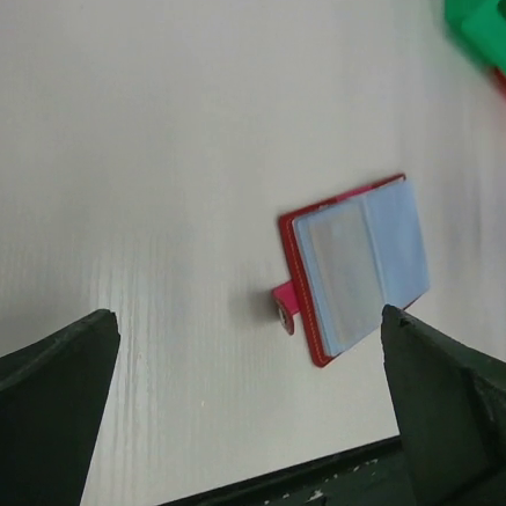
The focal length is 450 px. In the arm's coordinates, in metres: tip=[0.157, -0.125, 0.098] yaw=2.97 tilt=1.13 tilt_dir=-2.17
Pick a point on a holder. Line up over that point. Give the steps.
Holder: pixel (294, 272)
Going straight down, the gripper lands at: (127, 315)
Error right in the image ≈ 0.110 m
Error up in the image ≈ 0.024 m
Image right, in the arm's axes = (cos(yaw), sin(yaw)) = (cos(2.97), sin(2.97)) = (-0.985, 0.171)
Image up, in the arm's axes = (-sin(yaw), cos(yaw)) = (-0.171, -0.985)
Move = error right * image right + error up * image up = 0.110 * (-0.985, 0.171) + 0.024 * (-0.171, -0.985) = (-0.112, -0.005) m
Target = tip + move = (0.157, -0.125) + (-0.112, -0.005) = (0.045, -0.130) m
Length of the move = sqrt((-0.112)^2 + (-0.005)^2) = 0.112 m
Lined up already (within 0.02 m)? 0.112 >= 0.02, so no
